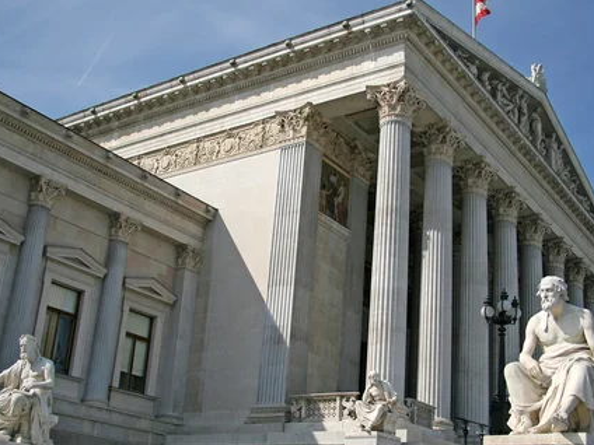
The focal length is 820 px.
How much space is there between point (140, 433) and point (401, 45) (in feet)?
48.2

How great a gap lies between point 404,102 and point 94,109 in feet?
46.5

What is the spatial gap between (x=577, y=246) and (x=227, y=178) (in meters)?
20.6

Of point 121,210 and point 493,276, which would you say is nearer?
point 121,210

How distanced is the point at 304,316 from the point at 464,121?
965cm

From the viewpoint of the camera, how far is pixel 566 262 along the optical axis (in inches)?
1627

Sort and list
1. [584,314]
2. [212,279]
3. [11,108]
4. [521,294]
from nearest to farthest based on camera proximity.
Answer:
[584,314]
[11,108]
[212,279]
[521,294]

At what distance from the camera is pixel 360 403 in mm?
19236

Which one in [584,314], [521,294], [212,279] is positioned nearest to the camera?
[584,314]

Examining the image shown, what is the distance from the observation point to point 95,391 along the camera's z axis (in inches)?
979

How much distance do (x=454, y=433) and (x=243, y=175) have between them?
444 inches

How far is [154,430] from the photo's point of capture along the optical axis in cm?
2635

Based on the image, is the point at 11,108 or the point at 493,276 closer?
the point at 11,108

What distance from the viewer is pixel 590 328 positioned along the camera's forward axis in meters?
9.85

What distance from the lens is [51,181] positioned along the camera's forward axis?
24.4m

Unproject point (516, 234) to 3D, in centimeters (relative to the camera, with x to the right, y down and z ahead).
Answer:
(936, 50, 3472)

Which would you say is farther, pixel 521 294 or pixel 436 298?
pixel 521 294

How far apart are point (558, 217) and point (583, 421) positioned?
1218 inches

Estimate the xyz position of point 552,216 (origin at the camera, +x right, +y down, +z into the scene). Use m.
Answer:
(11.94, -0.30, 37.91)

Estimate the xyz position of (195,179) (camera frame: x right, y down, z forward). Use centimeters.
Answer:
(-372, -156, 3058)

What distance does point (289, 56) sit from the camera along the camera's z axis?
2815cm

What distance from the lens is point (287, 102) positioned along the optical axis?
2837cm

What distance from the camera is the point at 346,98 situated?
2716 centimetres
